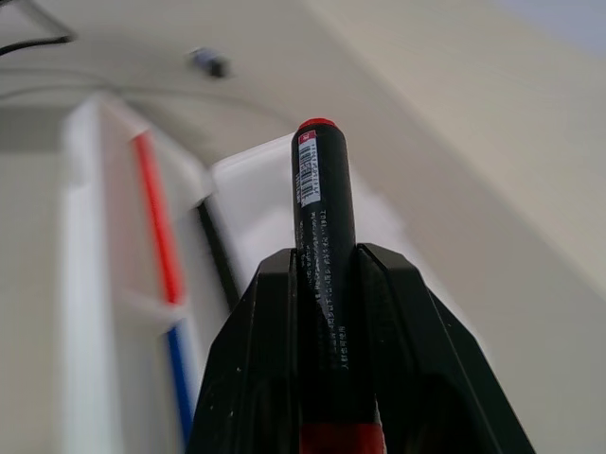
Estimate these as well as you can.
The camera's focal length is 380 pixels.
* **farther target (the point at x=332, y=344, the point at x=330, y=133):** The point at x=330, y=133.
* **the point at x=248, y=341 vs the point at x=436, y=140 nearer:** The point at x=248, y=341.
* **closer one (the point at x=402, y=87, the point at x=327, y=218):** The point at x=327, y=218.
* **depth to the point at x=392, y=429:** 64 mm.
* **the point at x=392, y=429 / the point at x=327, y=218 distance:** 50 mm.
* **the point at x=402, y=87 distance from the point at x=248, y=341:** 355 mm.
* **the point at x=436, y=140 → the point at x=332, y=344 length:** 275 mm.
